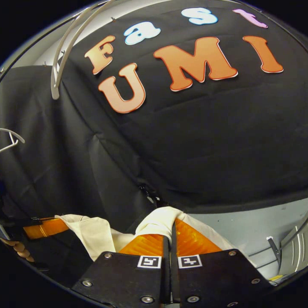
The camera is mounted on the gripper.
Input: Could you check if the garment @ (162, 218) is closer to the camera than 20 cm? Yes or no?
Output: Yes
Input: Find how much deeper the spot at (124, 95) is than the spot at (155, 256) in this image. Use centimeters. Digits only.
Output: 67.5
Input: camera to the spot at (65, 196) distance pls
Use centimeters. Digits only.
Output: 64.9
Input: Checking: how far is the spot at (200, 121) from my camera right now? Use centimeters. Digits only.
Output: 67.3
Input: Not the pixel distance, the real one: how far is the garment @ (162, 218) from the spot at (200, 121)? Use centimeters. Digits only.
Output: 65.4
